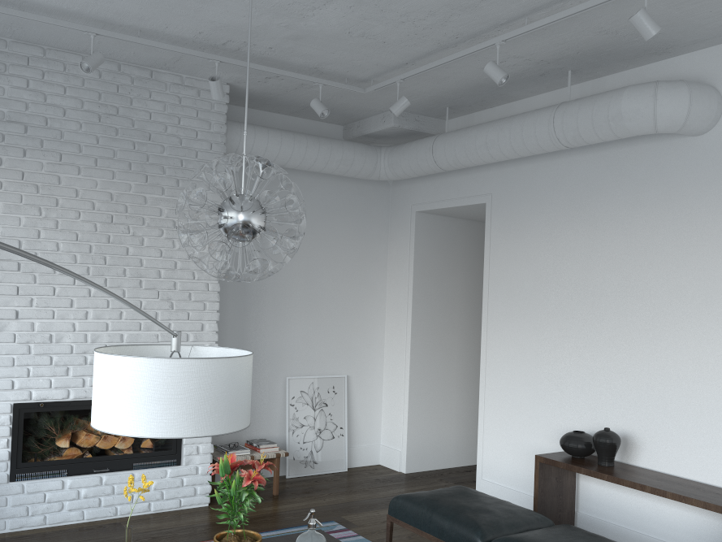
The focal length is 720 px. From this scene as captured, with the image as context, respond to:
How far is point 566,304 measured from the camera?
17.1ft

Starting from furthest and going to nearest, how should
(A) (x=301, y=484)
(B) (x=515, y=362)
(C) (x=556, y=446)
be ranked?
1. (A) (x=301, y=484)
2. (B) (x=515, y=362)
3. (C) (x=556, y=446)

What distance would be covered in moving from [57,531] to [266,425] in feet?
6.66

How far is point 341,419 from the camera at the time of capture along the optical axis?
22.0 ft

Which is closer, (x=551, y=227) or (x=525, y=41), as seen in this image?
(x=525, y=41)

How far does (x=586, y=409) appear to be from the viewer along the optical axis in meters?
5.02

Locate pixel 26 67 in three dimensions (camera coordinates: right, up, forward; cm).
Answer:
(-221, 134, 473)

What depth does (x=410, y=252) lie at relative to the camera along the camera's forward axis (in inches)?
267

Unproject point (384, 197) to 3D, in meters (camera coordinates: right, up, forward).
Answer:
(0.23, 0.72, 7.05)

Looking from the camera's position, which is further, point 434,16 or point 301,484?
point 301,484

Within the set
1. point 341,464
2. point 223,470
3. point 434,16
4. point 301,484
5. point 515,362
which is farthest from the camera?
point 341,464

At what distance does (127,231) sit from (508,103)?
311cm

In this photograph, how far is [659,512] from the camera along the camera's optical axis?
14.8ft

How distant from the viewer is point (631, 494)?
4.69 meters

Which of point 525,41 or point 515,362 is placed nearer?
point 525,41

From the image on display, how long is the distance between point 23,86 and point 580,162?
3836mm

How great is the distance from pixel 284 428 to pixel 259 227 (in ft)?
12.4

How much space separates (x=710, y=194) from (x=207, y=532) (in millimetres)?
3865

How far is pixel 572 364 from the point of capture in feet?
16.9

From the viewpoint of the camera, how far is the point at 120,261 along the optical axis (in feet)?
16.6

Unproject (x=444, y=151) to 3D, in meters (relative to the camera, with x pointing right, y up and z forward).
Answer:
(0.67, 0.95, 5.76)

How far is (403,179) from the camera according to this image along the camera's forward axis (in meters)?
6.48

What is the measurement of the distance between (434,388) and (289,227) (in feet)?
6.77
